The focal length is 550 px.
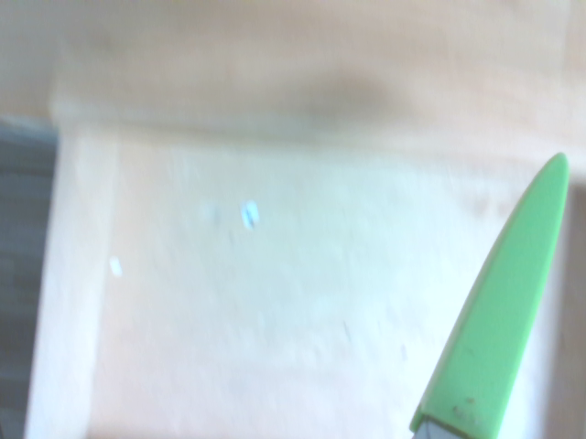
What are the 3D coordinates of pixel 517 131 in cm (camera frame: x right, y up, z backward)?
(11.3, 4.2, -28.4)

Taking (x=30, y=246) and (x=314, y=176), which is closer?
(x=314, y=176)

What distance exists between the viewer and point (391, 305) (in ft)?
1.156

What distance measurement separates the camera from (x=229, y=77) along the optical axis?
0.284 m

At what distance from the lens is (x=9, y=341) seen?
3.750 ft

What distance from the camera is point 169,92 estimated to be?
284 mm

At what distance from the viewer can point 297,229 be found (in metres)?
0.352

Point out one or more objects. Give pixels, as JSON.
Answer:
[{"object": "drawer", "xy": [276, 320]}]

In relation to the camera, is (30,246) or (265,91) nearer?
(265,91)

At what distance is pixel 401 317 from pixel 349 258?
0.165ft

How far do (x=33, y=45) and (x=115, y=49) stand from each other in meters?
0.042

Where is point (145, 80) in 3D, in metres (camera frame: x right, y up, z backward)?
(-0.076, 0.068, -0.284)

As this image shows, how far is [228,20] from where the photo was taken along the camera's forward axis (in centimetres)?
28.4

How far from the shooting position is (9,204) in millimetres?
1119

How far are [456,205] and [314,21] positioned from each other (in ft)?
0.476

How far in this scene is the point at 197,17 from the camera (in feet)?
0.931

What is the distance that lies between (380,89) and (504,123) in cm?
6.5
